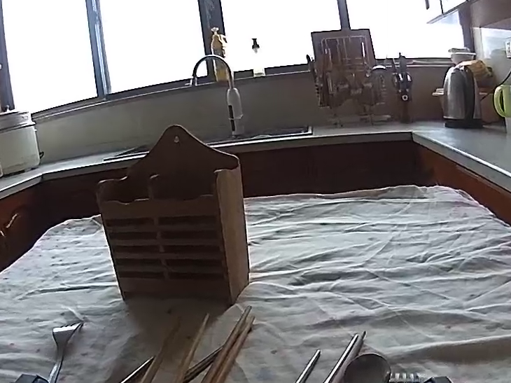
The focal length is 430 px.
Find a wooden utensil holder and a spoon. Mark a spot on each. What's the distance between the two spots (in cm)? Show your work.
Wooden utensil holder: pixel (175, 225), depth ≈ 41.8 cm
Spoon: pixel (365, 377), depth ≈ 27.8 cm
Offset in the image plane ≈ 18.5 cm
Depth offset = 41.8 - 27.8 = 14.0 cm
Total distance = √(offset in the image plane² + depth offset²) = √(18.5² + 14.0²) = 23.2 cm
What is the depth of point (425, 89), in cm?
160.9
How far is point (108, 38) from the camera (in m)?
1.967
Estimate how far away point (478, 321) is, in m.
0.317
